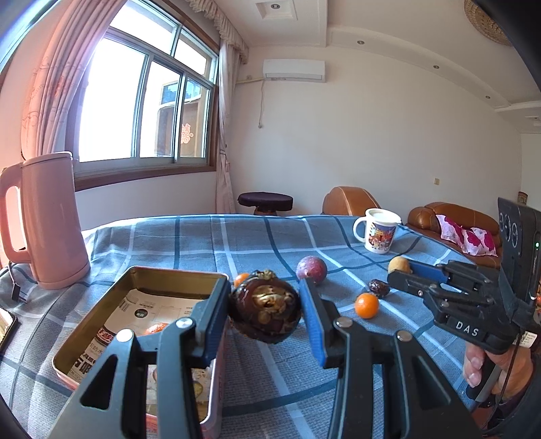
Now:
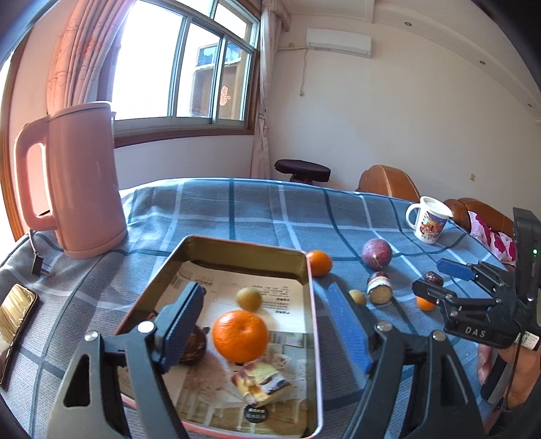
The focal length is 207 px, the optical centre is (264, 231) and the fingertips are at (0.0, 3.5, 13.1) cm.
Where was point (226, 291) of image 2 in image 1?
[164, 312]
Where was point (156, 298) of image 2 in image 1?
[105, 318]
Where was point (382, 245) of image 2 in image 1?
[313, 262]
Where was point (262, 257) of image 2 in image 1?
[195, 283]
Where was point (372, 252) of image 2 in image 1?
[304, 269]
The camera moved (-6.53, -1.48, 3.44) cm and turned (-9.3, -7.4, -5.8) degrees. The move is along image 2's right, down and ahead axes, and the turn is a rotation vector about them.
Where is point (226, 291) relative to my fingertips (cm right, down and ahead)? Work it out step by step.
Same point in image 1: (164, 312)
Lens distortion: too large to triangulate
Depth ≈ 23.3 cm
Right of the camera ≈ -4.5 cm
Down from the camera ≈ 7.1 cm
Offset = (right, down, depth) − fingertips = (-4.5, 7.1, 23.3) − (0.0, 3.5, 13.1) = (-4.5, 3.6, 10.2) cm
Would closing now pinch that exact spot? no
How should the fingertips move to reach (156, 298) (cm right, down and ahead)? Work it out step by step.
Same point in image 1: (105, 318)
Lens distortion: too large to triangulate
Depth ≈ 18.2 cm
Right of the camera ≈ -11.0 cm
Down from the camera ≈ 6.8 cm
Offset = (right, down, depth) − fingertips = (-11.0, 6.8, 18.2) − (0.0, 3.5, 13.1) = (-11.0, 3.3, 5.1) cm
Would closing now pinch that exact spot? no
